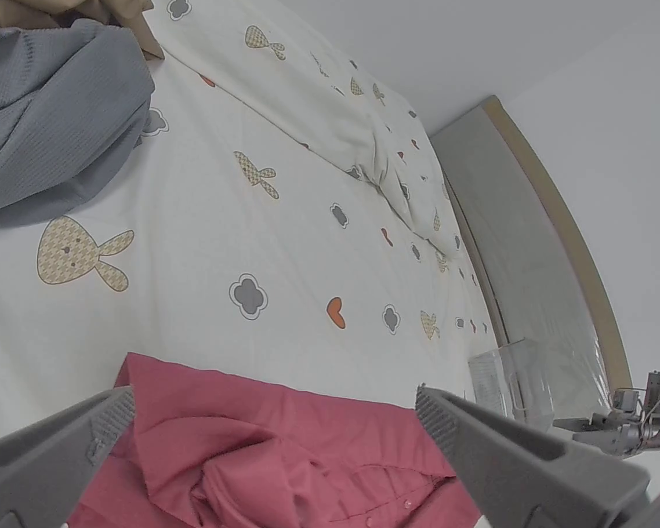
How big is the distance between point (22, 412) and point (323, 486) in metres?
0.231

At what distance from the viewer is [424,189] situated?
745 millimetres

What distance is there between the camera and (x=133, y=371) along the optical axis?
0.544 ft

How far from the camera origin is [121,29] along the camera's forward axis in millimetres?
157

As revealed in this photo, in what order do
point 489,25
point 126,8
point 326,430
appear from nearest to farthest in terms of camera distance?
point 126,8 → point 326,430 → point 489,25

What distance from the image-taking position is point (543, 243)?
1.016m

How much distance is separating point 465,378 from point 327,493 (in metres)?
0.571

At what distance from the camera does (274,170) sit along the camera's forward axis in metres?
0.429

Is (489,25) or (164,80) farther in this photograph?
(489,25)

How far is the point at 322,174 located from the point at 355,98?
0.347 metres

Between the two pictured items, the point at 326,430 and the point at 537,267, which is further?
the point at 537,267

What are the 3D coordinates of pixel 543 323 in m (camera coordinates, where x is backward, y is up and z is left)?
(-0.967, -0.211, -0.757)

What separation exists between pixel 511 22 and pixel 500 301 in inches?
41.50

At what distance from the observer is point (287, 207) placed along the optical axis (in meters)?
0.415

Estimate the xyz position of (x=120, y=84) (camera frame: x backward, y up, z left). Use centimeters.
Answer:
(-16.8, 13.7, 15.4)

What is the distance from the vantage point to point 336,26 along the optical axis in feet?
2.602

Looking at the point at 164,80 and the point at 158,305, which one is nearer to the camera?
the point at 158,305

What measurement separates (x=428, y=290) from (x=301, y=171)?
39.9 cm

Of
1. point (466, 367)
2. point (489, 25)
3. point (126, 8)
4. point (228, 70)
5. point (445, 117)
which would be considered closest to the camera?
point (126, 8)

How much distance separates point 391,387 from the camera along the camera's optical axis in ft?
1.444

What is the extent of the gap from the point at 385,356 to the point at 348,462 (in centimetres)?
18.4

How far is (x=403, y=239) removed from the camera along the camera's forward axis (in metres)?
0.690

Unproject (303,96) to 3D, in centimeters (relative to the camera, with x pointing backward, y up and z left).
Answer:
(-49.3, 30.0, 4.0)
